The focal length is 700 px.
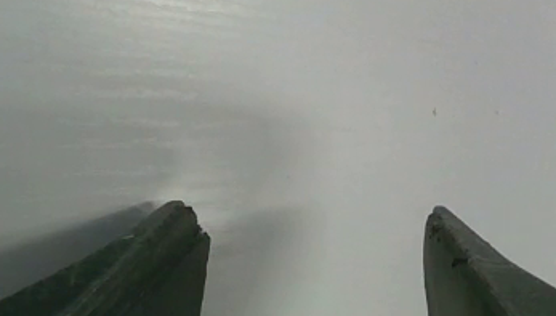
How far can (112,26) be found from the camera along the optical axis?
14.1 cm

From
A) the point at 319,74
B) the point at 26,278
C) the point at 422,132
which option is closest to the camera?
the point at 26,278

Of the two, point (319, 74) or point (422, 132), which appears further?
point (422, 132)

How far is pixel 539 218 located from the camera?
0.988ft

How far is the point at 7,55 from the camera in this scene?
12.7 centimetres

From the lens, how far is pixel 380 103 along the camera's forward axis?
0.207 meters

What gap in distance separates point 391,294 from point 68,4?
0.139 meters

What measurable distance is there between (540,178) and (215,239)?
185mm

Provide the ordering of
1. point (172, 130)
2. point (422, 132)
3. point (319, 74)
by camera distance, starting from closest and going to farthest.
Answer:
point (172, 130) → point (319, 74) → point (422, 132)

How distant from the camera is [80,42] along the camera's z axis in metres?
0.137

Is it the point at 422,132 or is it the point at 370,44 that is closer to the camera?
the point at 370,44

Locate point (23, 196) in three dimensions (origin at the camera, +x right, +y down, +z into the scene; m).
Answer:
(-0.047, 0.007, 0.132)

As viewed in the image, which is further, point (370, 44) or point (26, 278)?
point (370, 44)

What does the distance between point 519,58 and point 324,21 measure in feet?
0.396

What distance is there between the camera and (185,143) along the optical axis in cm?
15.8

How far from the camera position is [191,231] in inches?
5.32

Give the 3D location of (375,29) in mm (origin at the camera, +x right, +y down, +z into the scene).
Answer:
(29, -38, 202)

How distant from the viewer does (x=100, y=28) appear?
0.139m

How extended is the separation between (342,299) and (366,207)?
0.092 ft

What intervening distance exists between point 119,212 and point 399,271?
110mm

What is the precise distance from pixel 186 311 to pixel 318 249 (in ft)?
0.228

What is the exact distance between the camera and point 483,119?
0.255 m

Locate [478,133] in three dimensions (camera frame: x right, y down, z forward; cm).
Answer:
(7.5, -0.9, 25.4)
